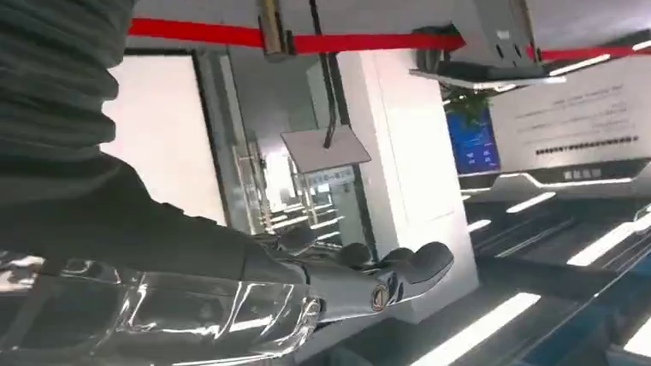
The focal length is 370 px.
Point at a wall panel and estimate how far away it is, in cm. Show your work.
Position in the image: (591, 119)
Endpoints: (582, 70), (597, 161)
Size in pixels = sqrt((597 - 582)^2 + (161 - 70)^2) = 92 px
True size ≈ 169.3 cm
Depth = focal length * true size / size in pixels = 370 * 169.3 / 92 = 680.9 cm
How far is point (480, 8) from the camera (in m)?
1.221
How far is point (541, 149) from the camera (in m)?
7.503
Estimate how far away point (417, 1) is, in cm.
290.8
